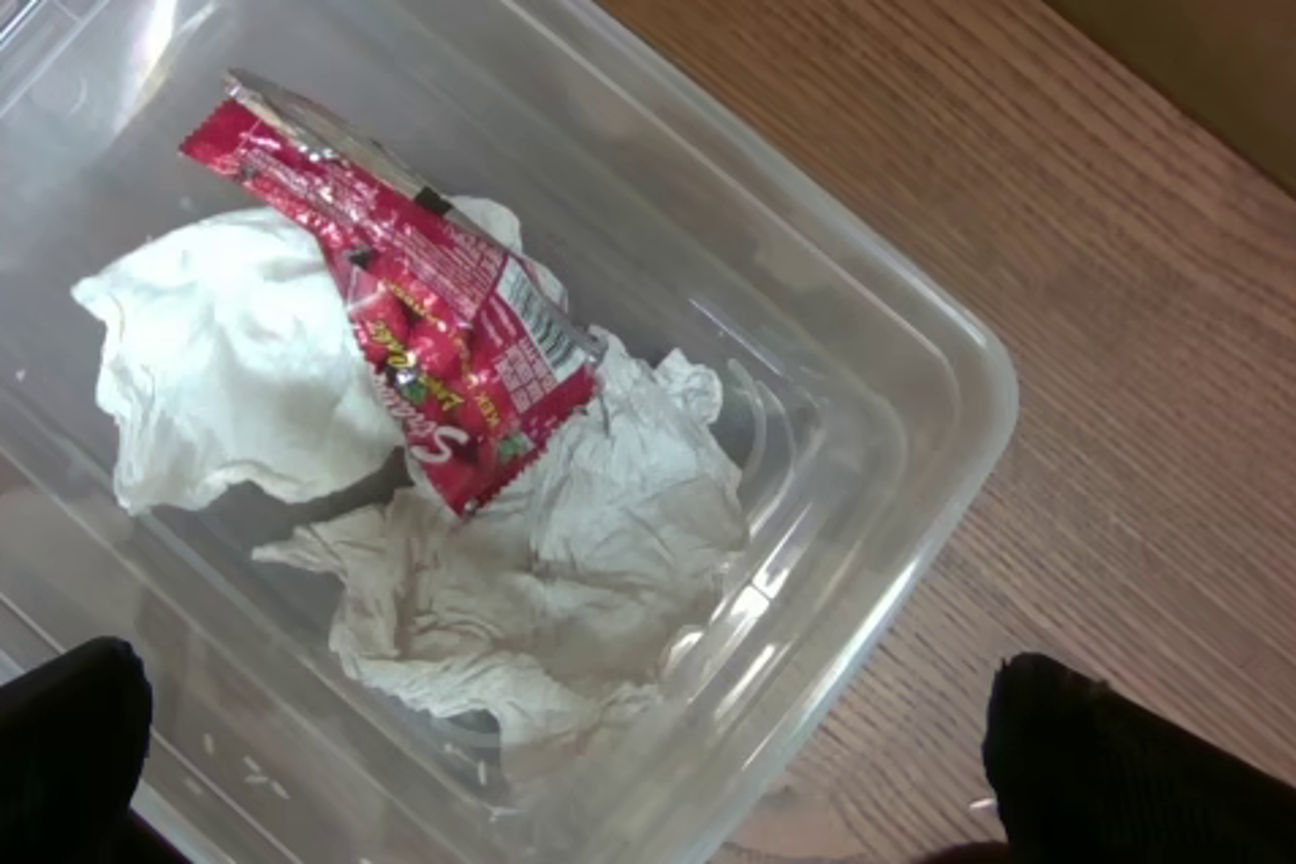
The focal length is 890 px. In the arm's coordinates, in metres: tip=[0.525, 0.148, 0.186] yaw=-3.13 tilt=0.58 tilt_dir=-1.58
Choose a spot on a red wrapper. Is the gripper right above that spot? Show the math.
Red wrapper: at (474, 349)
Going straight down, the gripper lands at: (557, 562)
Gap right in the picture ≈ -0.024 m
Gap up in the picture ≈ 0.061 m
Picture right, in the arm's axes = (cos(yaw), sin(yaw)) = (cos(-3.13), sin(-3.13)) = (-1.000, -0.012)
Picture up, in the arm's axes = (-sin(yaw), cos(yaw)) = (0.012, -1.000)
Move = gap right · picture right + gap up · picture up = -0.024 · (-1.000, -0.012) + 0.061 · (0.012, -1.000) = (0.025, -0.061) m
Target = tip + move = (0.525, 0.148) + (0.025, -0.061) = (0.550, 0.087) m
Distance to move = √(0.025² + (-0.061)²) = 0.066 m
Lined up (within 0.02 m)? 0.066 ≥ 0.02, so no
